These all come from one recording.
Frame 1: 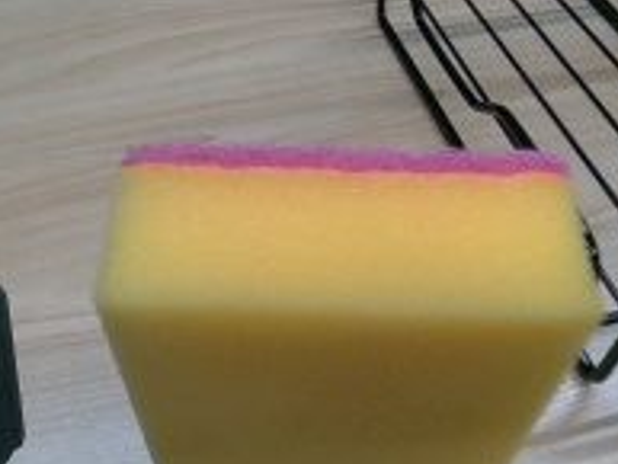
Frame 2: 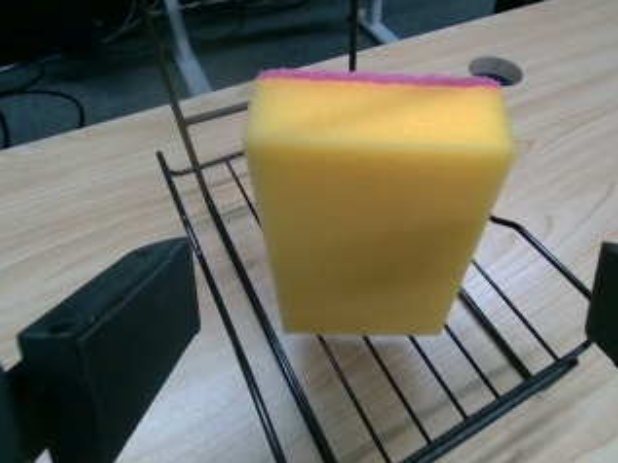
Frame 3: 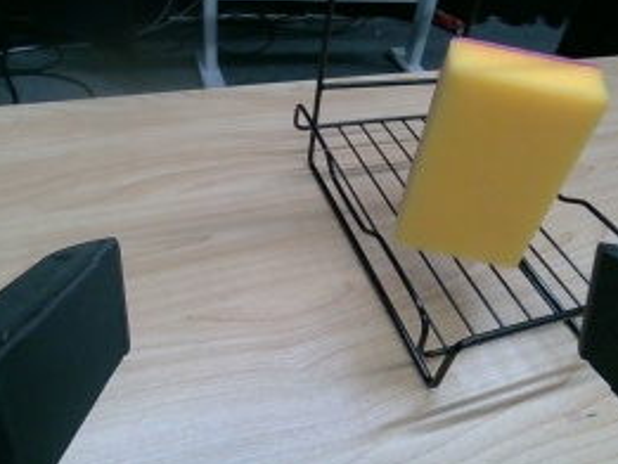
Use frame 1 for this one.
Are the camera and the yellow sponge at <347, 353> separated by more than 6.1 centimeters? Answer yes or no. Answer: yes
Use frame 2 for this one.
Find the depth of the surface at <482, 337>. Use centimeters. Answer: 21.8 centimeters
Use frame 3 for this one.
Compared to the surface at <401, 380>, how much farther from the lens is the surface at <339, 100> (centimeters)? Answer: 18.9 centimeters
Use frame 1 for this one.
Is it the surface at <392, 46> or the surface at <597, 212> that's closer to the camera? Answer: the surface at <597, 212>
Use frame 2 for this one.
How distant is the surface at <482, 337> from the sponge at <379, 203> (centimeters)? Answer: 14.0 centimeters
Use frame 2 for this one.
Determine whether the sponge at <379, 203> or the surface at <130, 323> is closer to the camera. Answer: the surface at <130, 323>
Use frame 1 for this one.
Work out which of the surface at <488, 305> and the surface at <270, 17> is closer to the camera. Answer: the surface at <488, 305>
